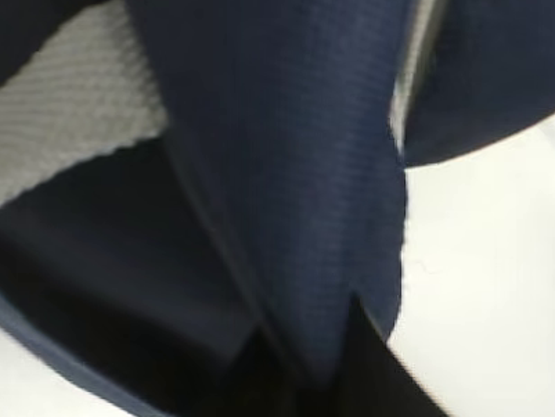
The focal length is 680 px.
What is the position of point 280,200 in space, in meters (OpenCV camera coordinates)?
(0.000, -0.001, 0.094)

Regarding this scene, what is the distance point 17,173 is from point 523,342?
34.9 centimetres

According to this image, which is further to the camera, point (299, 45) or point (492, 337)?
point (492, 337)

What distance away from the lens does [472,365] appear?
0.368 meters

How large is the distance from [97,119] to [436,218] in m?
0.300

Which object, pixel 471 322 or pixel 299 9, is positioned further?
pixel 471 322

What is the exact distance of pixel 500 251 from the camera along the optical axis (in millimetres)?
388

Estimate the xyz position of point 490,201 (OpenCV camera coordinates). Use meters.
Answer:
(0.123, -0.004, 0.391)

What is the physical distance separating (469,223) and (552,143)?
0.294 ft

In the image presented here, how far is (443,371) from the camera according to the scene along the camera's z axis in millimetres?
360

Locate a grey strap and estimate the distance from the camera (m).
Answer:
[14,143], 0.096 m

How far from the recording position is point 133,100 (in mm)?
93

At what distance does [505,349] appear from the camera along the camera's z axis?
379 mm

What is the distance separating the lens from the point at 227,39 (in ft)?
0.291

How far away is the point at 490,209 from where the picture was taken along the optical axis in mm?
390

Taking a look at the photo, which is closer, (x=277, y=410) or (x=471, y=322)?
(x=277, y=410)

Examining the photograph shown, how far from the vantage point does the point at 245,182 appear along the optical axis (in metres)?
0.095
